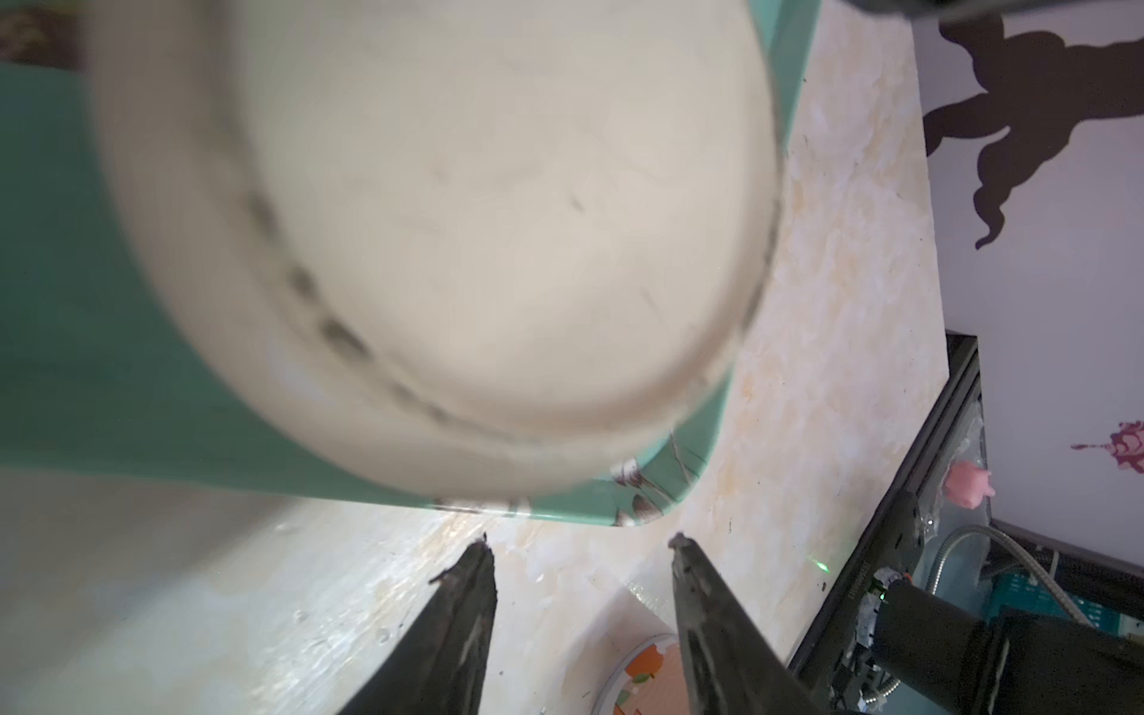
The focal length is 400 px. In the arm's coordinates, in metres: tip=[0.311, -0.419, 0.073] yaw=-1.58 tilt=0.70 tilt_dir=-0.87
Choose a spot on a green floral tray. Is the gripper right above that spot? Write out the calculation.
Green floral tray: pixel (113, 403)
Where the gripper would land: (505, 505)
Offset right in the image ≈ -0.088 m
Offset up in the image ≈ 0.038 m
Image right, in the arm's axes = (cos(yaw), sin(yaw)) = (cos(-1.58), sin(-1.58)) = (-0.009, -1.000)
Image up, in the arm's axes = (-sin(yaw), cos(yaw)) = (1.000, -0.009)
Move = offset right * image right + offset up * image up = -0.088 * (-0.009, -1.000) + 0.038 * (1.000, -0.009) = (0.039, 0.088) m
Target = tip + move = (0.311, -0.419) + (0.039, 0.088) = (0.350, -0.331) m
Distance to move = sqrt(0.039^2 + 0.088^2) = 0.096 m
Lined up (within 0.02 m)? 0.096 >= 0.02, so no
